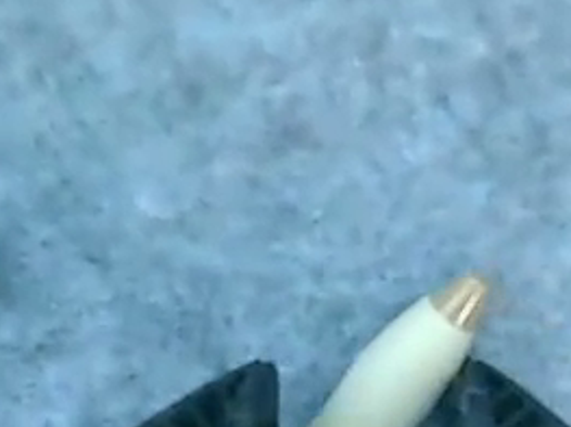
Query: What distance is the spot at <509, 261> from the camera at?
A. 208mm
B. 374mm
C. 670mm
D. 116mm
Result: D.
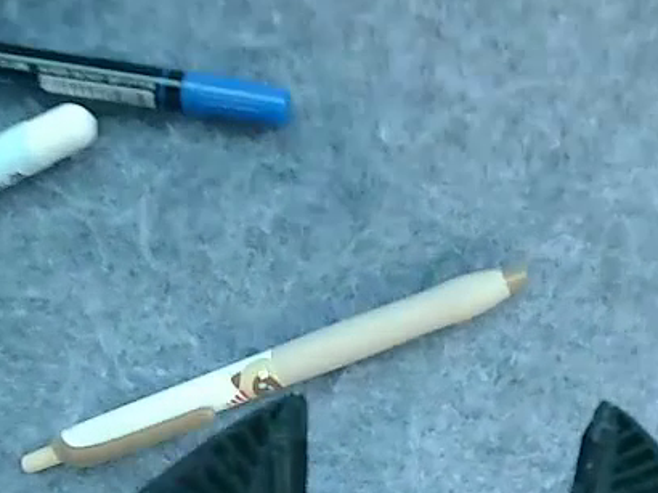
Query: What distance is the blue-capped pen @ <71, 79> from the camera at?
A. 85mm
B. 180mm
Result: B.
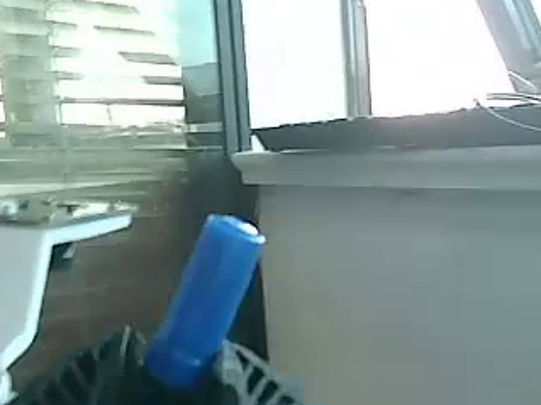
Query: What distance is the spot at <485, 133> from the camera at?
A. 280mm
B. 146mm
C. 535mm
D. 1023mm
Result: C.
